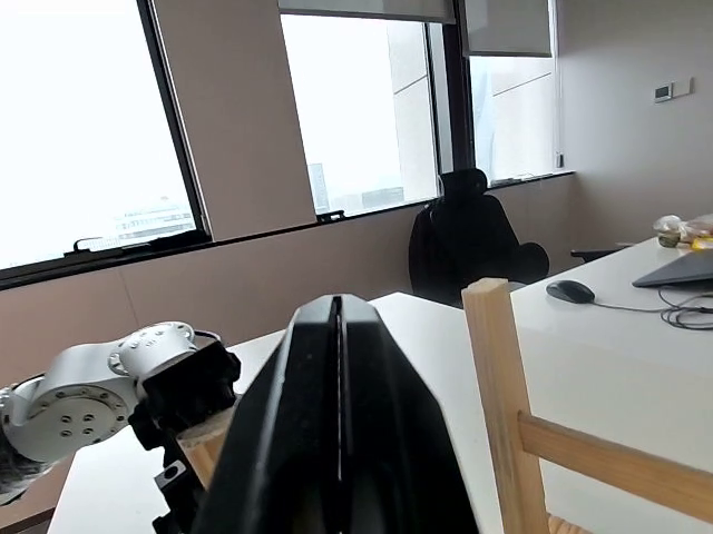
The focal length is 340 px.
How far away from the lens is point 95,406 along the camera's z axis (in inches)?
9.61

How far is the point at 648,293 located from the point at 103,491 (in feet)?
3.354

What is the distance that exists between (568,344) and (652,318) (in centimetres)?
18.2

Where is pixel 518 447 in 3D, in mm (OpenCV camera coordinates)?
(104, 99, 207)

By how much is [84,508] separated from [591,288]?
1.002m

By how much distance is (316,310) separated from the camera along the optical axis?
88 mm

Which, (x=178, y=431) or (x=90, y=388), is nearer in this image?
(x=178, y=431)

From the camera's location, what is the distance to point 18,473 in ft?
0.840

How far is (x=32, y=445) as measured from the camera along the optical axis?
9.75 inches

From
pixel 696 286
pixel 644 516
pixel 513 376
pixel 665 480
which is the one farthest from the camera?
pixel 696 286

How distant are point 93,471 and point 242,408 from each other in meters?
0.569

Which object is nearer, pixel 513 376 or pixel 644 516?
pixel 513 376

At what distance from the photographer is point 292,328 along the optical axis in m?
0.080

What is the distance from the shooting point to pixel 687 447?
0.342 metres

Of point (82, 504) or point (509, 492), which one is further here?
point (82, 504)

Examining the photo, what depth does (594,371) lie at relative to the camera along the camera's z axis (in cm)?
49.7

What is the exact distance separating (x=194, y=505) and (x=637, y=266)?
1.116 meters

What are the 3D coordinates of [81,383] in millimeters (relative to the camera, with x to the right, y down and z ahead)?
(-185, 68, 235)

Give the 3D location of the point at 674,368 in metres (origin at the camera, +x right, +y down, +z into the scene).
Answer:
(0.455, 0.115, 0.468)

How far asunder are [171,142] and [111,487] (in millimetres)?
1257

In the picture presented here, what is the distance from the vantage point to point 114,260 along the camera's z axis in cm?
124.4

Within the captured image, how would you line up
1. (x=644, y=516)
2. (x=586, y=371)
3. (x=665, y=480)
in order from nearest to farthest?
1. (x=665, y=480)
2. (x=644, y=516)
3. (x=586, y=371)

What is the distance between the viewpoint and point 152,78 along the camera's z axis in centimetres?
124.7
